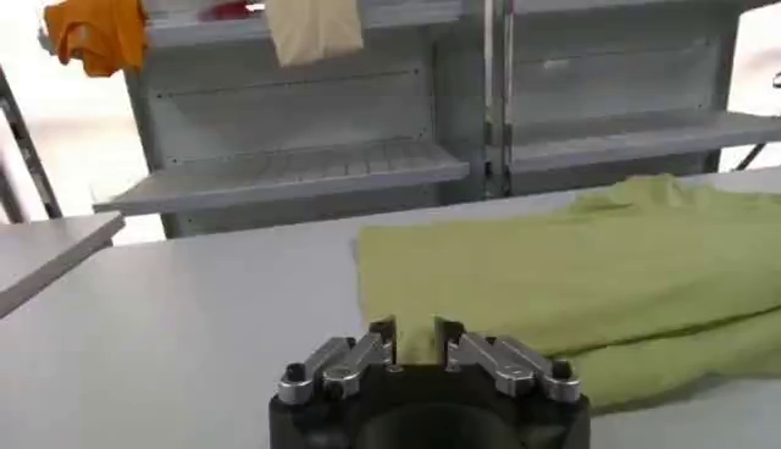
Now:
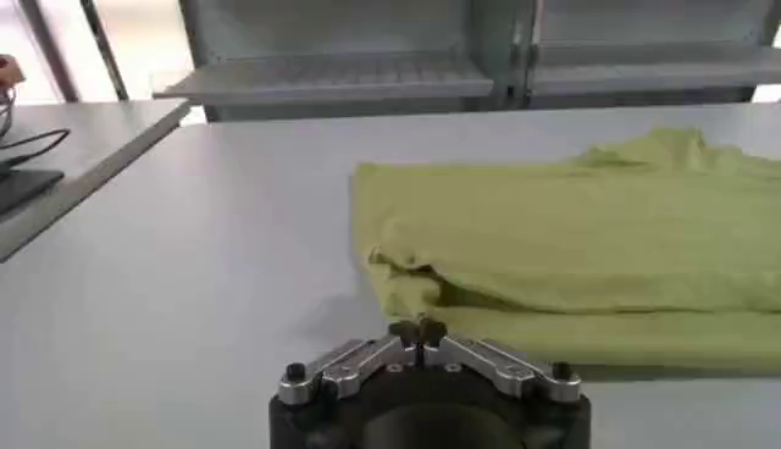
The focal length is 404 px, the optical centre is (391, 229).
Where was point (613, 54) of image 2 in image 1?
[581, 128]
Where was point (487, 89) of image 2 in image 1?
[463, 172]
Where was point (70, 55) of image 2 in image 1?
[17, 170]
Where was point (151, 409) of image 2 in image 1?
out of view
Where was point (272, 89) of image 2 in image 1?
[232, 190]
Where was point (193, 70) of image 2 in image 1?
[147, 175]
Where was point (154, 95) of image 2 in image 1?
[95, 207]
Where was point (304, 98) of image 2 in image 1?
[267, 197]
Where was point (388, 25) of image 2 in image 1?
[354, 117]
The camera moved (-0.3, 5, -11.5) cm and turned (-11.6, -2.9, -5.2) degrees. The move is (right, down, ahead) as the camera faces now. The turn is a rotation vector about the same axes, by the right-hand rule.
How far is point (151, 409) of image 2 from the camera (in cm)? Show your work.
Match in image 1: out of view, so can't triangulate
Depth: about 21.0 cm
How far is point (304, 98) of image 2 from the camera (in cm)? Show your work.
Match in image 1: (267, 197)
Lens distortion: small
Corrected for the turn = (267, 197) rotated by (11.6, 2.9, 5.2) degrees = (292, 103)
Shift in x = 292 - 304 = -12 px
Pixels from centre = 292 - 391 = -99 px
Depth = (focal length * move right - pixels from centre * move ahead) / shift = (404 * (-0.3) - (-99) * (-11.5)) / (-12) = (-121.2 - 1138.5) / (-12) = -1259.7 / (-12) = 105.0 cm
